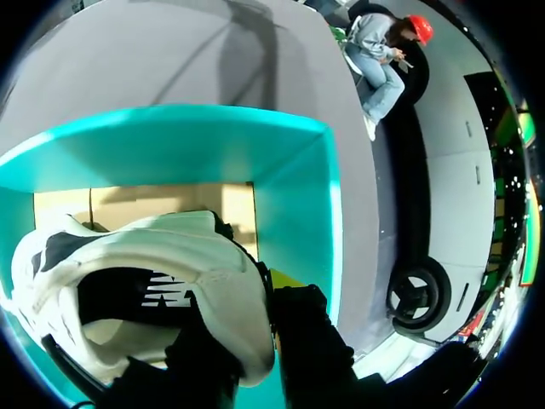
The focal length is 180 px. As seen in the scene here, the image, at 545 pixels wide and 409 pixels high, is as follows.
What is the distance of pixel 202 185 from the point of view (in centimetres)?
20.1

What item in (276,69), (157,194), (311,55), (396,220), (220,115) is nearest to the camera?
(220,115)

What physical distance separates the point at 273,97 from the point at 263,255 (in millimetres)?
230

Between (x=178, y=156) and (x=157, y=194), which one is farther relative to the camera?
(x=157, y=194)

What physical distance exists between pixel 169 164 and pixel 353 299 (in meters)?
0.396

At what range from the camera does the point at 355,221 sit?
308 mm

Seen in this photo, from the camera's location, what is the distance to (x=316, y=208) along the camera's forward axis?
11.8 cm

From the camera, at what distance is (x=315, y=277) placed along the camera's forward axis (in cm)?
11.9

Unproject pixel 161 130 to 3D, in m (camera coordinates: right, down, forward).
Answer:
(-0.055, -0.038, 0.077)

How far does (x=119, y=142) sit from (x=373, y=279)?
0.473 m

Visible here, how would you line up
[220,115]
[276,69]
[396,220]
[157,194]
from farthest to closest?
[396,220], [276,69], [157,194], [220,115]

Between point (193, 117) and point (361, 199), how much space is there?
328 millimetres

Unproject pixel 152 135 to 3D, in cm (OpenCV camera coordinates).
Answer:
(-6.3, -3.8, 8.0)

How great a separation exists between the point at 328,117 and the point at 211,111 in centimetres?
27.9

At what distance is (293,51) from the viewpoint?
26.9 cm

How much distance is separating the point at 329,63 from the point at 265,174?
35.3cm

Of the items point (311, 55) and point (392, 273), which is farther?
point (392, 273)

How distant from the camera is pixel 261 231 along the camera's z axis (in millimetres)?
210

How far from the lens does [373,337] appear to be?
1672mm

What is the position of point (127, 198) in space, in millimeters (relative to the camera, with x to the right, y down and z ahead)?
(-161, -7, 163)

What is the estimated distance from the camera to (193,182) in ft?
0.639

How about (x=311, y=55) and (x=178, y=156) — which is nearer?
(x=178, y=156)

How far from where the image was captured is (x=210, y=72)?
0.679ft
